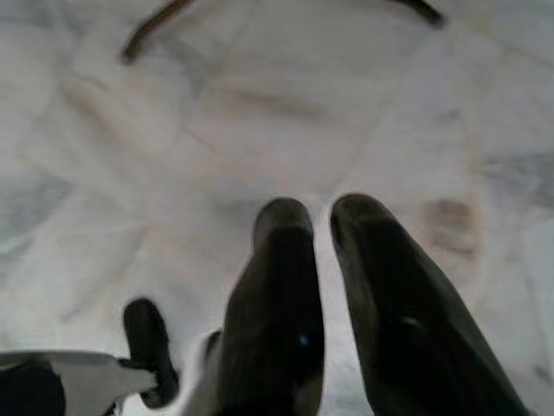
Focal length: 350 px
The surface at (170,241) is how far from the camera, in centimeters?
65.4 centimeters

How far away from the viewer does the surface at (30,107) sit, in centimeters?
76.4 centimeters

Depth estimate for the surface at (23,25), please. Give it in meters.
0.825 meters

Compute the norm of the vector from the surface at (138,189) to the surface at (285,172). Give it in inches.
11.1 inches

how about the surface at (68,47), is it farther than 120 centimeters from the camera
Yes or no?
no

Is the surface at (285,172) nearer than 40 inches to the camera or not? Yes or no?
yes

